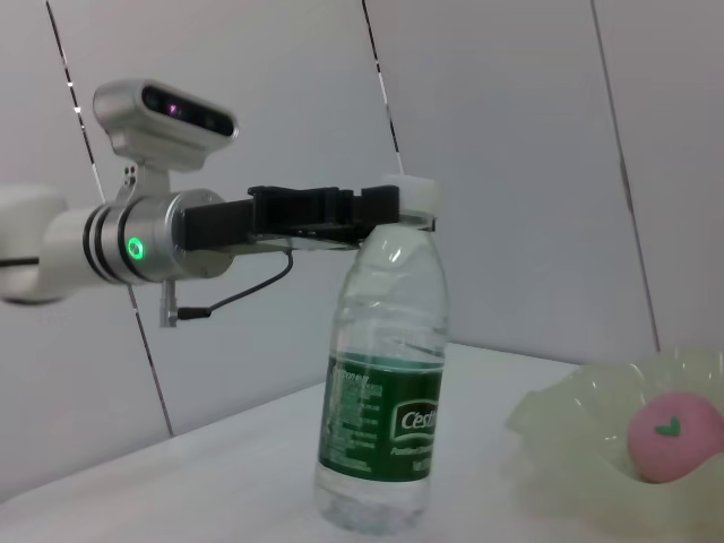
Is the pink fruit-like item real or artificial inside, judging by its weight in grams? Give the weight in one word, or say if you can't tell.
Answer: Unknown
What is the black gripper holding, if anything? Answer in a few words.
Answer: A clear plastic bottle
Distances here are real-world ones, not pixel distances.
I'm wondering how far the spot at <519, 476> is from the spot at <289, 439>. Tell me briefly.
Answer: 30.2 centimeters
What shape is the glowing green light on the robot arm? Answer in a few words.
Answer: A small ring
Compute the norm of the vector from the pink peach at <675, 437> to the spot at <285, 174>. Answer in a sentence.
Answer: The distance is about 61.8 centimeters.
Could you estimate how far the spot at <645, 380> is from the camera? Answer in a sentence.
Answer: I'd estimate 55.7 centimeters.
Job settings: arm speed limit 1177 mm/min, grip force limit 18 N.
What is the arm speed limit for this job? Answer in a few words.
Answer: 1177 mm/min
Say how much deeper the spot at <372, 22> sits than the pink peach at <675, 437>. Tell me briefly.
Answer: 49.5 centimeters, approximately.
